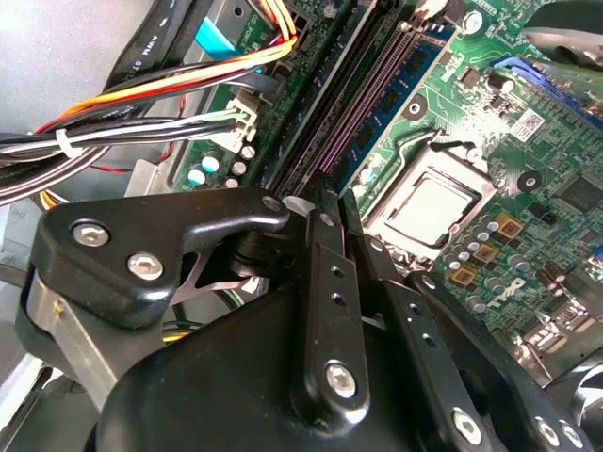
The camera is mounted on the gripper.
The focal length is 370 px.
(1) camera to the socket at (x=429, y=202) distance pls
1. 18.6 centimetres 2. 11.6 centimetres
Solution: 1. 18.6 centimetres
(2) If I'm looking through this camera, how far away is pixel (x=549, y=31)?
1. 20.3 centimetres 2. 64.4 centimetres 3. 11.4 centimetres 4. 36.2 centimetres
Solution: 3. 11.4 centimetres
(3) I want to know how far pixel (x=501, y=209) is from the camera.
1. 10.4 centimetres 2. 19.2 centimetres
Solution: 2. 19.2 centimetres
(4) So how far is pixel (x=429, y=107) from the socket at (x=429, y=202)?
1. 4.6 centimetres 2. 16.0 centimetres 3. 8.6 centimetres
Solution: 1. 4.6 centimetres
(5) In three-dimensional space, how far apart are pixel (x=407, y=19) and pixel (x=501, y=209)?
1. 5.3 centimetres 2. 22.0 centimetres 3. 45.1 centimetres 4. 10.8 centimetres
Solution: 4. 10.8 centimetres
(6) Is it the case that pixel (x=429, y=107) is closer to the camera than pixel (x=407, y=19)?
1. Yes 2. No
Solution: 2. No
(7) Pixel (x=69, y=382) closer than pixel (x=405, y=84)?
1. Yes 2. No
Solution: 2. No
